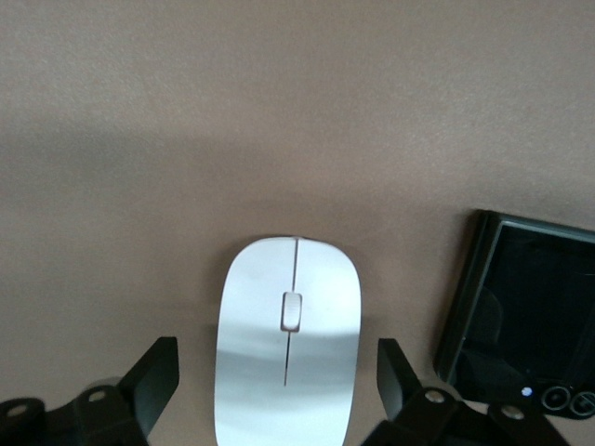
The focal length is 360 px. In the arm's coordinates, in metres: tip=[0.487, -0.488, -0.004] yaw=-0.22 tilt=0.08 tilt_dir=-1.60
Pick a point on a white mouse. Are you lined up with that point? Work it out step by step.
White mouse: at (288, 345)
Going straight down, the gripper lands at: (277, 363)
Error right in the picture ≈ 0.007 m
Error up in the picture ≈ 0.021 m
Picture right, in the arm's axes = (cos(yaw), sin(yaw)) = (cos(-0.22), sin(-0.22)) = (0.976, -0.218)
Picture up, in the arm's axes = (-sin(yaw), cos(yaw)) = (0.218, 0.976)
Move = error right × picture right + error up × picture up = 0.007 × (0.976, -0.218) + 0.021 × (0.218, 0.976) = (0.011, 0.019) m
New position = tip + move = (0.487, -0.488) + (0.011, 0.019) = (0.498, -0.469) m
Distance to move = √(0.011² + 0.019²) = 0.022 m
Lined up (within 0.02 m)? 0.022 ≥ 0.02, so no
